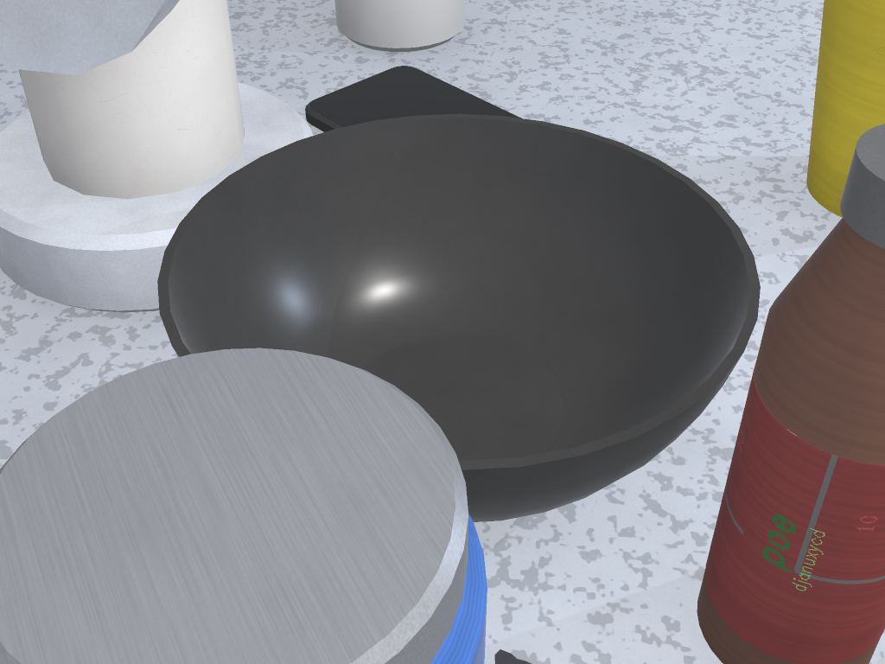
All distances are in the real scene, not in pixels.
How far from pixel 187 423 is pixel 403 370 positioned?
193 millimetres

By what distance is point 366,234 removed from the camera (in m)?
0.385

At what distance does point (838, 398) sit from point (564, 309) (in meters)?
0.171

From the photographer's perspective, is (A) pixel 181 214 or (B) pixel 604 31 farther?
(B) pixel 604 31

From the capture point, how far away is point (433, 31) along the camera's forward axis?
0.567m

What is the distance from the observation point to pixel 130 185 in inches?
15.38

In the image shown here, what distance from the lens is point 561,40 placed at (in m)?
0.585

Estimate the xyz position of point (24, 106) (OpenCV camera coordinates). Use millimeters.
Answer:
(-208, -112, 526)

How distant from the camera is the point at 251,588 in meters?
0.149

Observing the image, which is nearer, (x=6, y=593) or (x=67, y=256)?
(x=6, y=593)

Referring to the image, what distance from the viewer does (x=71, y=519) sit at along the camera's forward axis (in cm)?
15.9

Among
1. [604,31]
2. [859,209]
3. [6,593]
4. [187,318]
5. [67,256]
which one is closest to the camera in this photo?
[6,593]

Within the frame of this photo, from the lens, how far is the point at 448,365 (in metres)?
0.368

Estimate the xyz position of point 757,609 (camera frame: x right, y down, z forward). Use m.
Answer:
(0.077, 0.068, 0.260)

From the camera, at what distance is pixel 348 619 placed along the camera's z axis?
5.70 inches

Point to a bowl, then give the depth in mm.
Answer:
(481, 289), 389 mm

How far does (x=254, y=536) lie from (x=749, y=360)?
0.259m

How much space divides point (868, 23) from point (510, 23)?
0.251 metres
